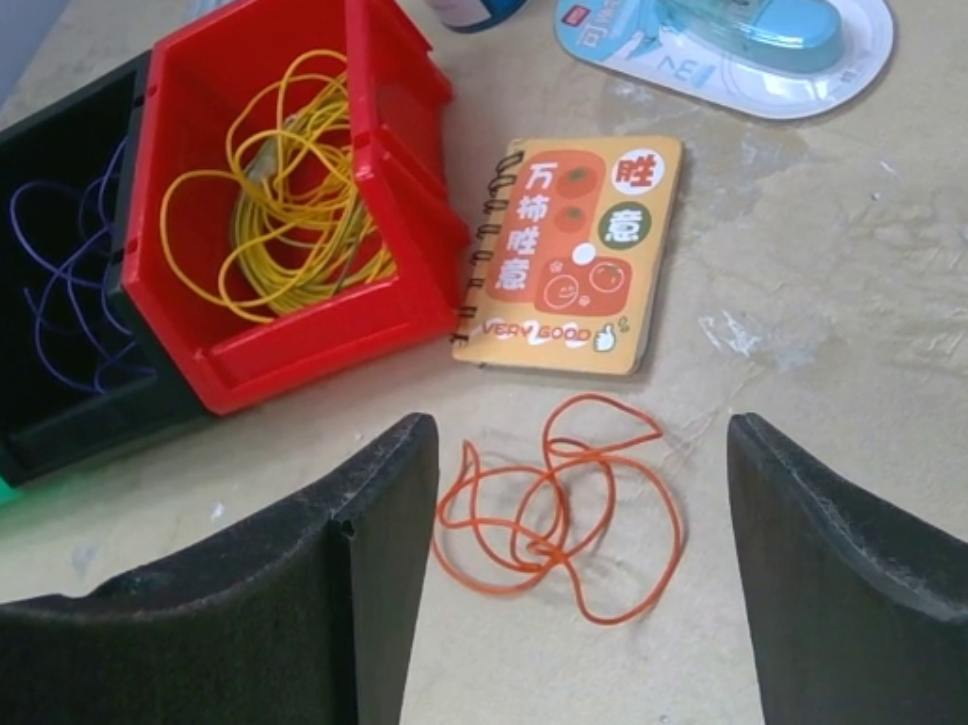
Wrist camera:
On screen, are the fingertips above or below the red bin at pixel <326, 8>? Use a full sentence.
In the shot, the fingertips are below the red bin at pixel <326, 8>.
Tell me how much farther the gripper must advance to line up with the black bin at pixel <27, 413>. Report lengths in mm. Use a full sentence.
Along the gripper's pointing direction, the black bin at pixel <27, 413> lies ahead of the fingertips by 135 millimeters.
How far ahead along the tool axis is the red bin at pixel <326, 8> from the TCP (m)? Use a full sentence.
Counting only the direction the gripper points, the red bin at pixel <326, 8> is ahead of the jaw tips by 0.277 meters.
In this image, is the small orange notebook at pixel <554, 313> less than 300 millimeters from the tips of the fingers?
Yes.
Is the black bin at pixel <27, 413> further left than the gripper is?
Yes.
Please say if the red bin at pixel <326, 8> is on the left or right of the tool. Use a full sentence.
From the hand's current position, the red bin at pixel <326, 8> is to the left.
